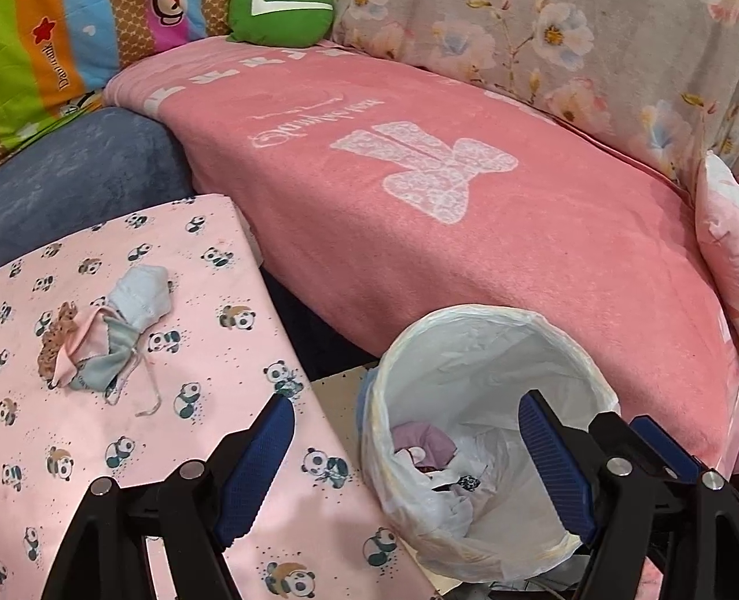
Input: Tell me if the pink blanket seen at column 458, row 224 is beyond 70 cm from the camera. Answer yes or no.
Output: no
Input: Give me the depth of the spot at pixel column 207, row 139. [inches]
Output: Roughly 19.8 in.
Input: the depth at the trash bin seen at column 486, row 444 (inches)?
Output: It's 18.5 in away.
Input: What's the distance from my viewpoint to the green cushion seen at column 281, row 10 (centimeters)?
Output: That's 80.4 cm.
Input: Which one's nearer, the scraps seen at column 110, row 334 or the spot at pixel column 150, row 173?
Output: The closer one is the scraps seen at column 110, row 334.
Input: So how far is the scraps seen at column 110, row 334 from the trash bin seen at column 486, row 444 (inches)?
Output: It's about 19.2 in.
